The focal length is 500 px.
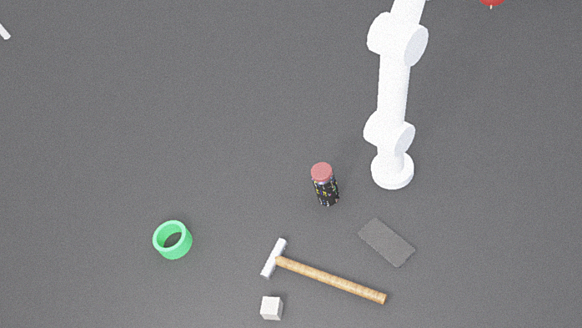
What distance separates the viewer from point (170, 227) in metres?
1.438

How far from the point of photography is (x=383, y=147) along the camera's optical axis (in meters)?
1.255

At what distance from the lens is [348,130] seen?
1.545 metres

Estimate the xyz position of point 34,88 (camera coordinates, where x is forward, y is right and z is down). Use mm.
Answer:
(2011, -1020, -299)

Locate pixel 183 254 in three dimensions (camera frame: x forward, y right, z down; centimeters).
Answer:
(141.0, -30.3, 25.6)

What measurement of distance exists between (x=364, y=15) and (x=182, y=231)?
1.041 meters

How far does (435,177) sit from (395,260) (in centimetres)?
28.0

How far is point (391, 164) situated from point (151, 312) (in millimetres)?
751

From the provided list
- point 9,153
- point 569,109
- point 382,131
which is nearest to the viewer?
point 382,131

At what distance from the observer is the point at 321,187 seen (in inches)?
51.92

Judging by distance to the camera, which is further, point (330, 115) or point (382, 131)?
point (330, 115)

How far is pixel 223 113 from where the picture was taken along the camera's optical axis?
5.601ft

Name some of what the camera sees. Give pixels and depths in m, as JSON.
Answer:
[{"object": "phone", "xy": [386, 242], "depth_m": 1.291}, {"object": "cube", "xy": [272, 308], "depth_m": 1.218}, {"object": "hammer", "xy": [317, 275], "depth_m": 1.263}, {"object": "jar", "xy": [324, 184], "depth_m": 1.306}]

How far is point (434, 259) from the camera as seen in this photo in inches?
48.97

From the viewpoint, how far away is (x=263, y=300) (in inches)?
48.66

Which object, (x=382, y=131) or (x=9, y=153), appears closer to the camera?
(x=382, y=131)

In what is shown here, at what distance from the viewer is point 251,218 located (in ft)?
4.706

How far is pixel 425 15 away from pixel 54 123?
1.411 m
